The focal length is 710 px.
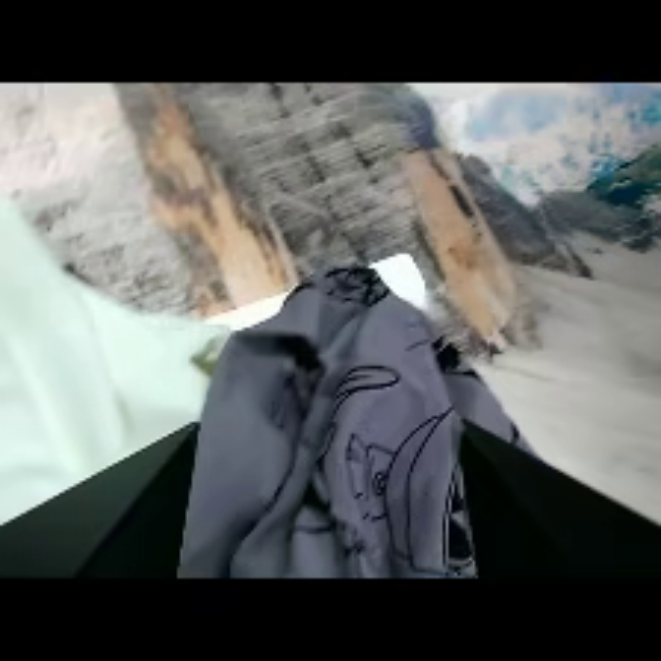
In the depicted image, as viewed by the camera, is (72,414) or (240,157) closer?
(72,414)

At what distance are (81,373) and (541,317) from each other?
0.313 metres

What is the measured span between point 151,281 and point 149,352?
0.214 feet

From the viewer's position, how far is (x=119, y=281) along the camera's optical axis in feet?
1.496

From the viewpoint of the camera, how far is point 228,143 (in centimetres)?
50.7

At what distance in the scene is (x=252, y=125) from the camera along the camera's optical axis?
1.689 ft

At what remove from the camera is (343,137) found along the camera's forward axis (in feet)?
1.721

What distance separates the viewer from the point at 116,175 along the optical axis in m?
0.480

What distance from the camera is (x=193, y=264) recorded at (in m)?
0.471

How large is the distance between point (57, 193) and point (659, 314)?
1.419 feet

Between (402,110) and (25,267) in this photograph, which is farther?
(402,110)

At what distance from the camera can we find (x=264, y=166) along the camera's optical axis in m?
0.505

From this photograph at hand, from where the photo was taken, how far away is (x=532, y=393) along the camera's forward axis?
48.2 centimetres

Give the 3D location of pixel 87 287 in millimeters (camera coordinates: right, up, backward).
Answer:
(-135, 33, -434)

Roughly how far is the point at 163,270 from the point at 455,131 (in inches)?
9.80

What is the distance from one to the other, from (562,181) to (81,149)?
0.355 meters

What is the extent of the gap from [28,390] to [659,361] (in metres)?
0.419

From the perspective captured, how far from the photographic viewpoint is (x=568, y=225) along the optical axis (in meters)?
0.530

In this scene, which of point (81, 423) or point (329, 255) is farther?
point (329, 255)

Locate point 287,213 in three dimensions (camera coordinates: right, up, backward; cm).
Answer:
(-1.4, 9.0, -49.6)

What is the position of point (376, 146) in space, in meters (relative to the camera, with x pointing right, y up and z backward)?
(0.050, 0.146, -0.527)
